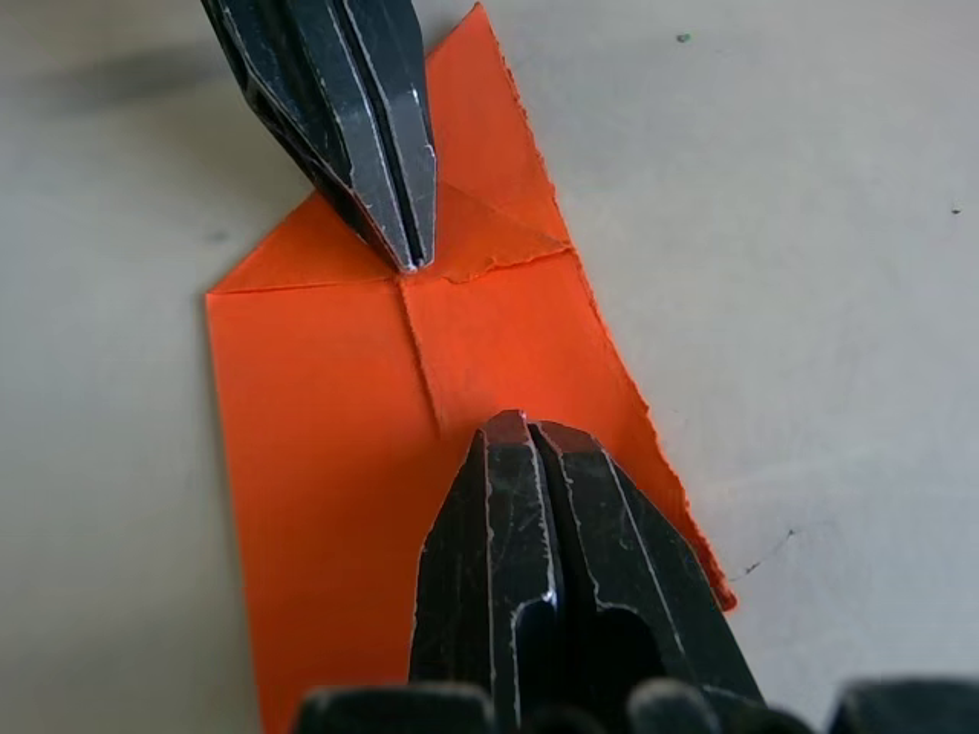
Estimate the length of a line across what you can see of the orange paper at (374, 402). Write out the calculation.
Real size ≈ 7.2 cm
Edge pixels: (228, 465), (595, 309)
Size in the image = sqrt((595 - 228)^2 + (465 - 309)^2) = 399 px
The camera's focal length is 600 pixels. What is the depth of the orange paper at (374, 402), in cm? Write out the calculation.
Distance = focal length * real size / size in the image = 600 * 7.2 / 399 = 10.8 cm
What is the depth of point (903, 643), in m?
0.097
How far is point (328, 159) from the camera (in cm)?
10.5
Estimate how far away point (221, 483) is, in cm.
9.9
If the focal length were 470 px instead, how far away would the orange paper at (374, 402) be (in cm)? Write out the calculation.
Distance = focal length * real size / size in the image = 470 * 7.2 / 399 = 8.5 cm
